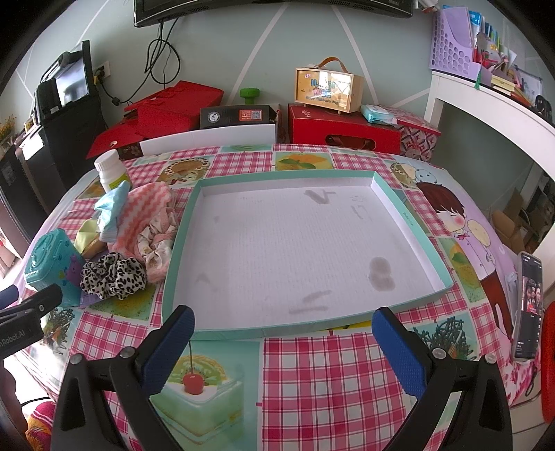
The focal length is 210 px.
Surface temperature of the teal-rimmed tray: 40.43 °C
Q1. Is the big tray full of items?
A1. No, it's empty.

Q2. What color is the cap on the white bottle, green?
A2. Red

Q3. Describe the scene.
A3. A large white tray with a teal rim sits on a table covered with a patchwork-style cloth of red checks and printed pictures. Crumpled fabrics, a patterned scrunchie and a white bottle are gathered to its left. Red boxes and other items line the back, and black gripper fingers show at the lower edges.

Q4. What's the as-the-crow-flies distance from the floral pink scrunchie @ x=156, y=239 to the pink-and-white cloth @ x=147, y=212 in centimeters? Round it. Don't use digits.
A4. Six centimetres.

Q5. Relative to the camera, is the shallow teal tray @ x=173, y=260 farther off than point x=329, y=251? (yes/no)
A5. No.

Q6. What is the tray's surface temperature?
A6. 40.43 °C

Q7. Looking at this photo, what's the depth of the floral pink scrunchie @ x=156, y=239 in centimeters? Round it. Don't use digits.
A7. Twenty-two centimetres.

